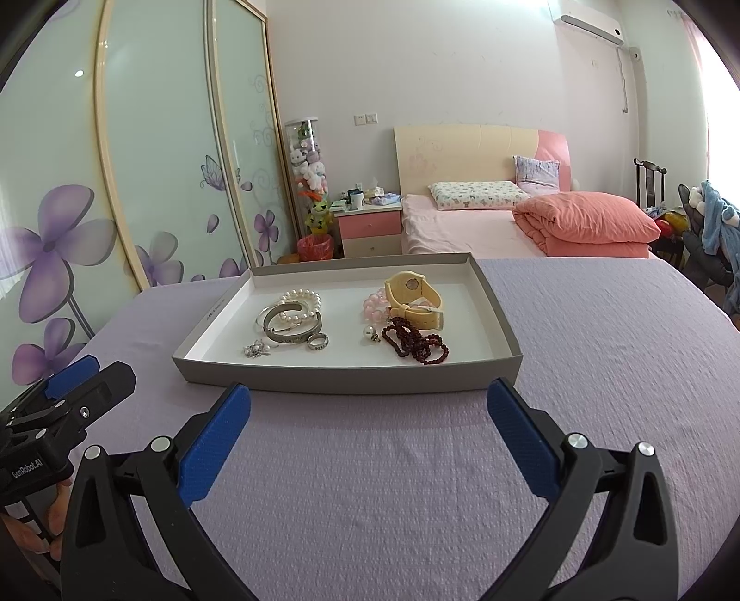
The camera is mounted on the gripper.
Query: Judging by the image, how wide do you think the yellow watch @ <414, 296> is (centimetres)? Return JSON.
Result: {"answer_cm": 5.7}
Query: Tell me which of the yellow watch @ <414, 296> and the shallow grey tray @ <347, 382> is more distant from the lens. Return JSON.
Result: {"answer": "yellow watch"}
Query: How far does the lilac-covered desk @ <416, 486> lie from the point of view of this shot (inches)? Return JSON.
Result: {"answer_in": 6.0}
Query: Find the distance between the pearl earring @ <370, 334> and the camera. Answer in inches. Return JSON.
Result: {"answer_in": 11.5}
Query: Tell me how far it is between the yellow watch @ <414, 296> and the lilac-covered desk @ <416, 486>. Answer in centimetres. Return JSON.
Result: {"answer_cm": 20.8}
